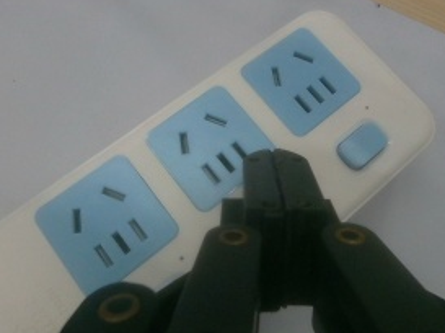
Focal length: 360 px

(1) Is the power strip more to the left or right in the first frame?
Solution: Right.
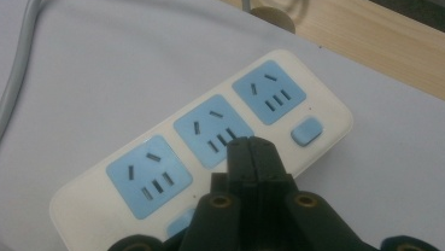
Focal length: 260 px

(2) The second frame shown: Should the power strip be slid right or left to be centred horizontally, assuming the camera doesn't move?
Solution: Right.
